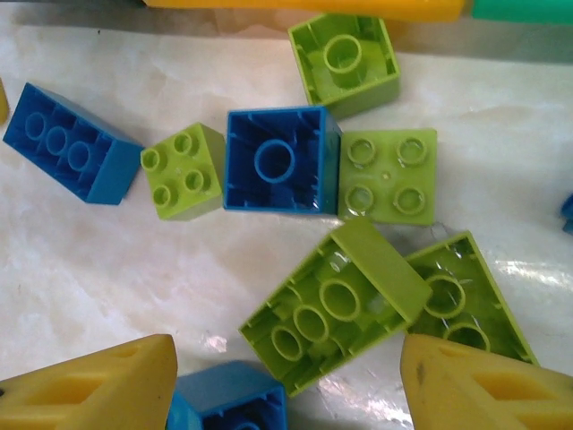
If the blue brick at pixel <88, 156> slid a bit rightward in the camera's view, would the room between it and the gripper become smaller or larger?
Smaller.
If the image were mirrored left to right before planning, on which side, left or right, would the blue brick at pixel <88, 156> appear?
Right.
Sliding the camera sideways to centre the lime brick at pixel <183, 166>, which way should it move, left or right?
Left.
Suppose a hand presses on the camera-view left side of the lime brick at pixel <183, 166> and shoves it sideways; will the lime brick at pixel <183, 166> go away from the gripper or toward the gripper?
Toward the gripper.
